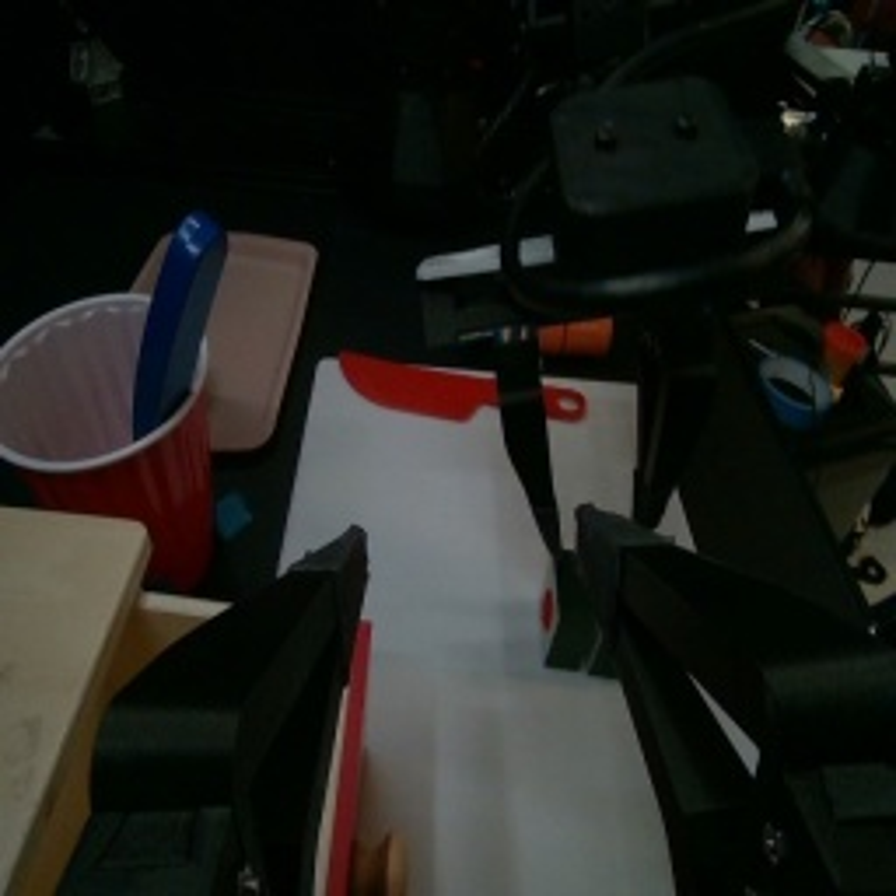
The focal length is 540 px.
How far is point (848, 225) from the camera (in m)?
0.602
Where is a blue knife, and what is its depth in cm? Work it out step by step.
Location: (176, 299)
Edges: (149, 320), (202, 335)
Apparent span = √((202 − 149)² + (335 − 320)²) = 55 px
True span ≈ 2.2 cm
Depth = focal length × true span / apparent span = 540 × 2.2 / 55 = 21.6 cm
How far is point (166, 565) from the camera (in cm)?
27.6
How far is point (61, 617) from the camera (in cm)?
17.8
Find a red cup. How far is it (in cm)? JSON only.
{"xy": [89, 421], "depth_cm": 29.0}
